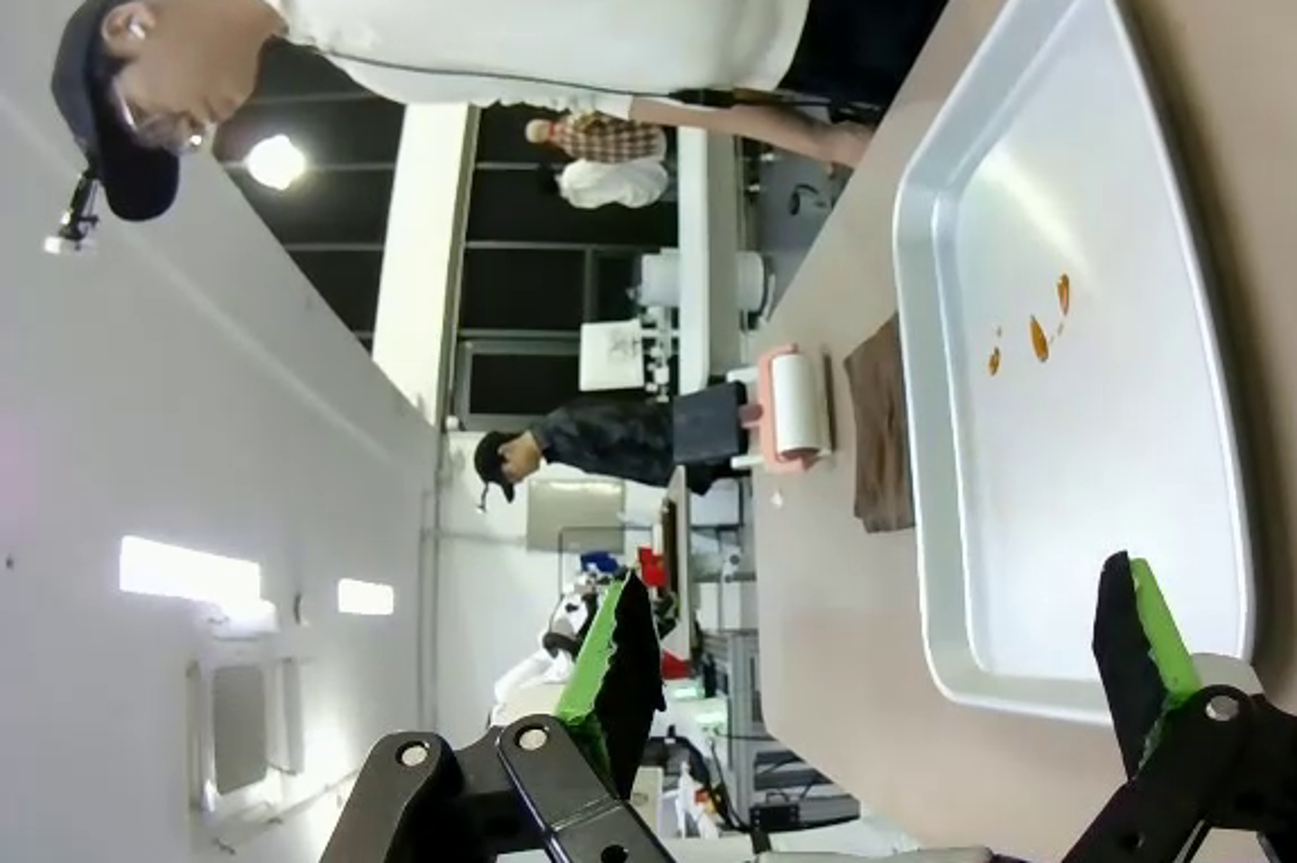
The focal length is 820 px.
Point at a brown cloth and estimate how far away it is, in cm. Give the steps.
Pixel: (875, 367)
Opposite edges: (872, 337), (885, 530)
Span in pixels = √((885 - 872)² + (530 - 337)²) = 193 px
Actual span ≈ 16.2 cm
Distance = focal length · actual span / span in pixels = 820 · 16.2 / 193 = 68.8 cm
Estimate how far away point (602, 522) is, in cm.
524.7
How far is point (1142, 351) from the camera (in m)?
0.324
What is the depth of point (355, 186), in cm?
511.3
